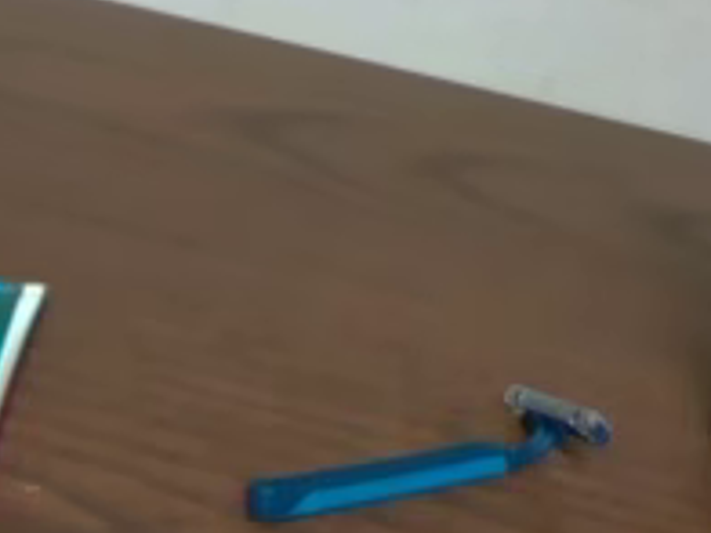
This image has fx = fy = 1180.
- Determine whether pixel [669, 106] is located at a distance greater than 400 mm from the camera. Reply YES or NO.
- YES
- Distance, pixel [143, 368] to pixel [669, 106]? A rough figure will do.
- about 360 mm
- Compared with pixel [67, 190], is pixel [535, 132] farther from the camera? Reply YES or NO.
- YES
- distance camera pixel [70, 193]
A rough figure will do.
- about 449 mm
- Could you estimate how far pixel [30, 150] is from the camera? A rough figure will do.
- about 467 mm
